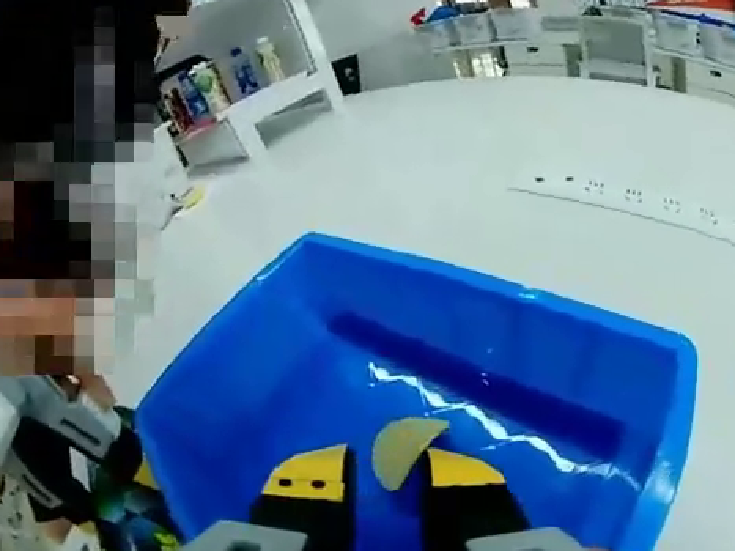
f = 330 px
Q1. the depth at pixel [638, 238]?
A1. 20.7cm

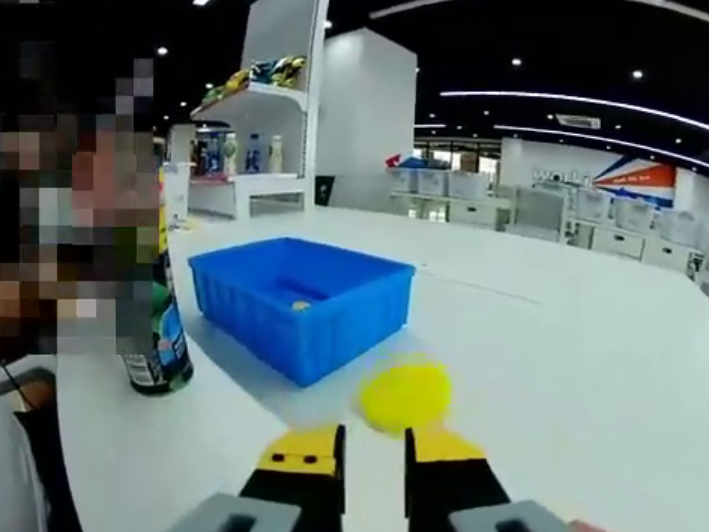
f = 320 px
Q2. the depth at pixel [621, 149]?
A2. 429.1cm

